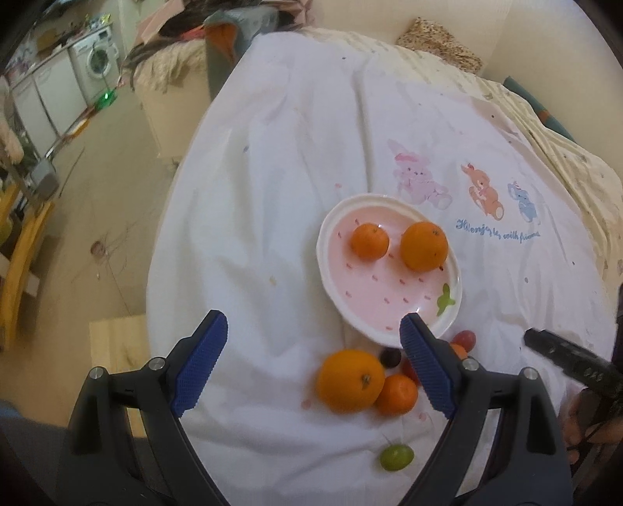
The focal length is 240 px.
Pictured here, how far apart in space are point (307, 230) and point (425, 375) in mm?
221

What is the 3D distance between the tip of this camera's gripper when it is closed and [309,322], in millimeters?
105

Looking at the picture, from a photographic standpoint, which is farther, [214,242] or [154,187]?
[154,187]

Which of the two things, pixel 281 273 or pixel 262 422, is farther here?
pixel 281 273

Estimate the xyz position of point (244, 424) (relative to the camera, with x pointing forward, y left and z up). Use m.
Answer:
(0.164, 0.061, -0.153)

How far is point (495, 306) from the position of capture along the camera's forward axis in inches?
10.78

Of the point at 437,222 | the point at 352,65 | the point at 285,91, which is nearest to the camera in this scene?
the point at 437,222

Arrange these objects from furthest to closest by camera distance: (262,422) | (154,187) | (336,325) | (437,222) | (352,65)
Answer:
(154,187) → (352,65) → (437,222) → (336,325) → (262,422)

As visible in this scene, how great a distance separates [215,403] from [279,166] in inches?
11.46

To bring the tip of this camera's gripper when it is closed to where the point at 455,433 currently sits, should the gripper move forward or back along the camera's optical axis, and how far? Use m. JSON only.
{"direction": "back", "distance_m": 0.090}

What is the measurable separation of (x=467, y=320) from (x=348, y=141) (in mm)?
334

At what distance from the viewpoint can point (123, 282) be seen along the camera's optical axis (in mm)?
674

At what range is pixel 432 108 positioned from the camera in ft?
1.702

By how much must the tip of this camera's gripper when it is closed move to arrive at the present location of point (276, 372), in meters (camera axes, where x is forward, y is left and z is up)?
(0.067, 0.034, -0.077)

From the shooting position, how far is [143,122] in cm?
109.2

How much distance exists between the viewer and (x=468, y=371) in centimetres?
6.3

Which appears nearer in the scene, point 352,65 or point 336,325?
point 336,325

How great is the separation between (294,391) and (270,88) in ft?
1.480

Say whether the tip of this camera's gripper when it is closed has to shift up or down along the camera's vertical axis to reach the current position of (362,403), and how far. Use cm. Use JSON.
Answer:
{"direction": "down", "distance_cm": 9.5}

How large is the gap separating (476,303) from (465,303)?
2.2 centimetres

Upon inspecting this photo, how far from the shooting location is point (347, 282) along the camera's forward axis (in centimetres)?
26.3

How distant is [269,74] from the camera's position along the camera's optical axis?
0.354m

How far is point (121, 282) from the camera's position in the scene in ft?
2.205

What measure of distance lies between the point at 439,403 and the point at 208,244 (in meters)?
0.242

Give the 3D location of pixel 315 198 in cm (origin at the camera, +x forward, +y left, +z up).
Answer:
(30.9, -0.2, 6.7)

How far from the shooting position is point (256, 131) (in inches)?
12.08

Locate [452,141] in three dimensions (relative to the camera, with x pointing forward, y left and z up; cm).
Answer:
(45.6, -33.0, 25.8)
